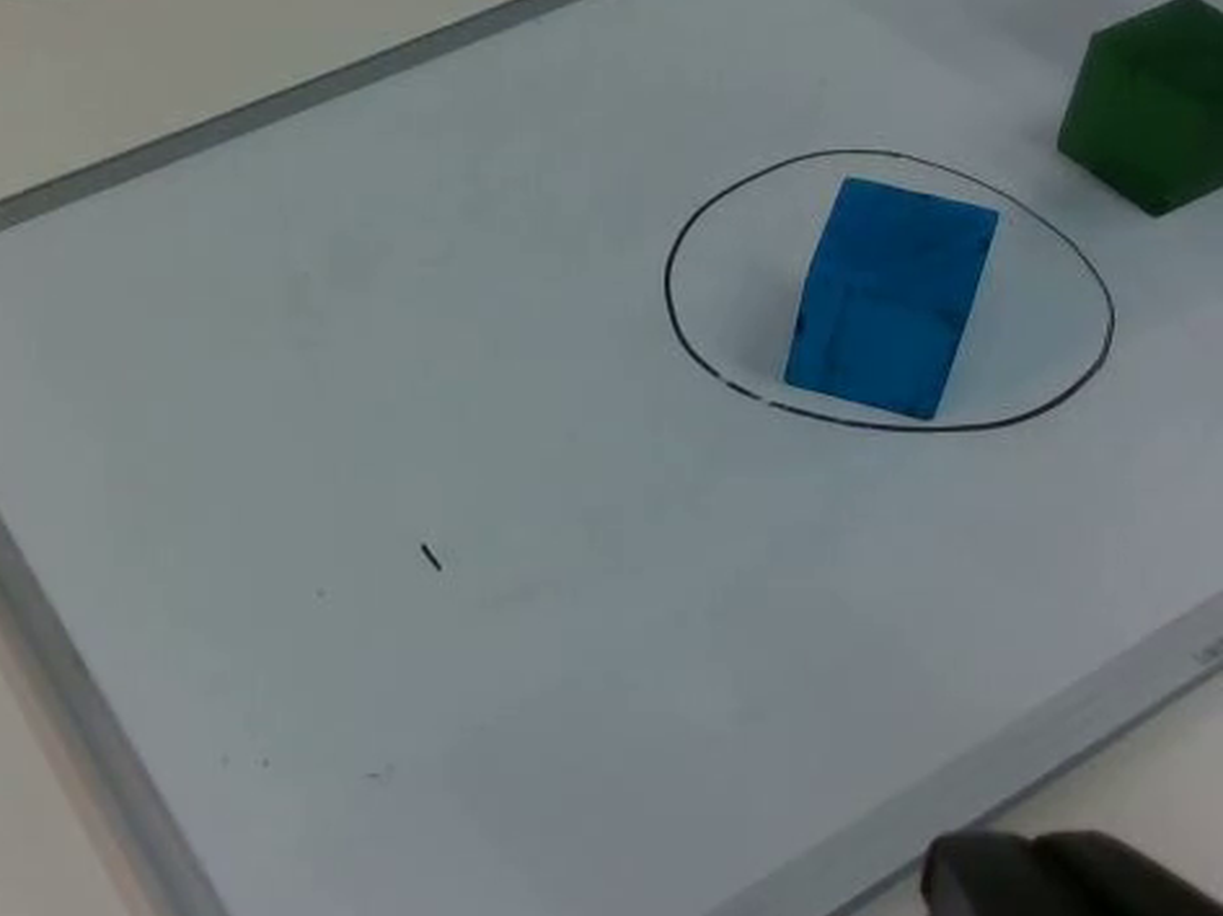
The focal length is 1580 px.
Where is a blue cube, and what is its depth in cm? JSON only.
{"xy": [898, 265], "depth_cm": 48.3}
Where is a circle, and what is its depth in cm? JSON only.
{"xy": [1043, 327], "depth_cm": 53.6}
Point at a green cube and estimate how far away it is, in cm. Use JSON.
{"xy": [1146, 115], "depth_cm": 56.6}
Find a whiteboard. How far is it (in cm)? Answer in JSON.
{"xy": [513, 671], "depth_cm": 45.6}
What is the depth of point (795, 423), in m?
0.51
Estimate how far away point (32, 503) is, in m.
0.51
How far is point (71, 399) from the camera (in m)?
0.54
